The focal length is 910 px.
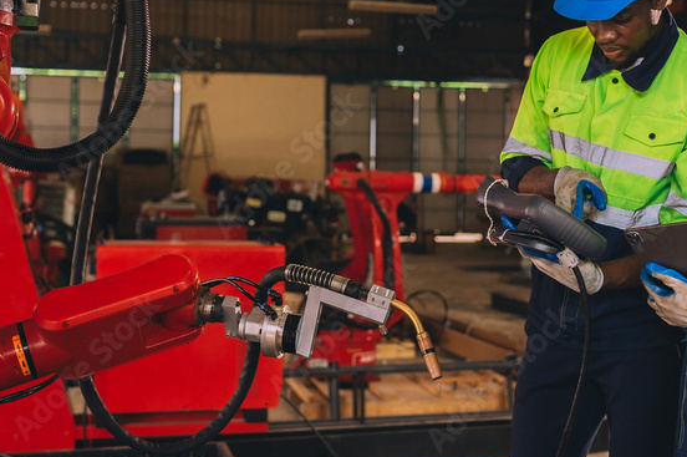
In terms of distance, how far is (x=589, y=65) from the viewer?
2.36m

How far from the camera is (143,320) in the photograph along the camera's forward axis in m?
1.96

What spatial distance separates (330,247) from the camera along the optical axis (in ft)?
39.4

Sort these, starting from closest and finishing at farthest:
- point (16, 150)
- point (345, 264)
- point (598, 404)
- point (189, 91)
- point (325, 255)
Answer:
point (16, 150) → point (598, 404) → point (345, 264) → point (325, 255) → point (189, 91)

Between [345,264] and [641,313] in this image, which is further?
[345,264]

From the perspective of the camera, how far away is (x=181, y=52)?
21.8 m

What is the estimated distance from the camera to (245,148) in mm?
22043

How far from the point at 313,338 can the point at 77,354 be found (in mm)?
491

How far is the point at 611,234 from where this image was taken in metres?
2.26

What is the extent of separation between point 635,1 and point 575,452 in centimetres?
117

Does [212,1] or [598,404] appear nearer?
[598,404]

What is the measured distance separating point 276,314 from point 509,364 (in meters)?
3.40

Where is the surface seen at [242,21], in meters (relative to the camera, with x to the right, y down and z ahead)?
(-2.50, -5.11, 22.35)

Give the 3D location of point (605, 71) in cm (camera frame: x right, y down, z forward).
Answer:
(69, -41, 233)

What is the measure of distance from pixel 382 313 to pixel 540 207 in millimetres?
493

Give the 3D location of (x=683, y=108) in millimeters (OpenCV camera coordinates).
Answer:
(850, -297, 2202)

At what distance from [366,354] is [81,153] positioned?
4779mm

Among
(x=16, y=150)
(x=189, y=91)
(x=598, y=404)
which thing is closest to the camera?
(x=16, y=150)

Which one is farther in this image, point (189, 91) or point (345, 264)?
point (189, 91)

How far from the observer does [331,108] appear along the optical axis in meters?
22.4

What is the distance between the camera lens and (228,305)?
198 cm

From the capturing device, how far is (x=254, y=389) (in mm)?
4509

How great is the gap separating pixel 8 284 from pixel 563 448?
2.24 m
